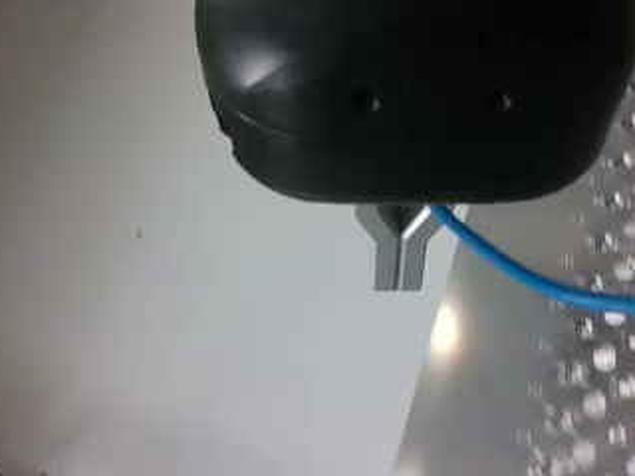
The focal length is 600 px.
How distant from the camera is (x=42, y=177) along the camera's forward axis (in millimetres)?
1541

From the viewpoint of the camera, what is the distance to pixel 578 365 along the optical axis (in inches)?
9.58

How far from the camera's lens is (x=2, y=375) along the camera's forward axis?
4.519ft

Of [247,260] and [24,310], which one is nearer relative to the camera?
[247,260]

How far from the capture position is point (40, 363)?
133.8 cm

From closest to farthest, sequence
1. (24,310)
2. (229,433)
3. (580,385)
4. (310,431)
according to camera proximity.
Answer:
(580,385), (310,431), (229,433), (24,310)

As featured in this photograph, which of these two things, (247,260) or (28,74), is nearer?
(247,260)

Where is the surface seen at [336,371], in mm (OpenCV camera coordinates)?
(32, 229, 1022)

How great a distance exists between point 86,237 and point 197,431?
0.552m

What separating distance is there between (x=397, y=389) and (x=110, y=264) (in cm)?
71.7

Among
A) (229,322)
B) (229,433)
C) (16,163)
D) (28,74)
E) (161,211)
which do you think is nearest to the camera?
(229,433)

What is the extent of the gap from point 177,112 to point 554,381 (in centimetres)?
129.2

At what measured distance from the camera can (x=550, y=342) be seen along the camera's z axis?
25.1 cm

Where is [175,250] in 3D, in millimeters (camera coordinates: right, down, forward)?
(-294, 27, 1271)

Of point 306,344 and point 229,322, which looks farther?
point 229,322

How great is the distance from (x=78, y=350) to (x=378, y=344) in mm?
677

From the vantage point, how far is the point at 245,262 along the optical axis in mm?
1184

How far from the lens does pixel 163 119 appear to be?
142.5 cm

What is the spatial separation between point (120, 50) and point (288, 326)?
0.918 m

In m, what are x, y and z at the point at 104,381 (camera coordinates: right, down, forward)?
(-0.432, 0.293, 1.245)

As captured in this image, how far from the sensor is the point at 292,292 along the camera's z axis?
111.3cm

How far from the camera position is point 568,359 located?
24.6 centimetres

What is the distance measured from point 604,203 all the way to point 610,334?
0.059 meters
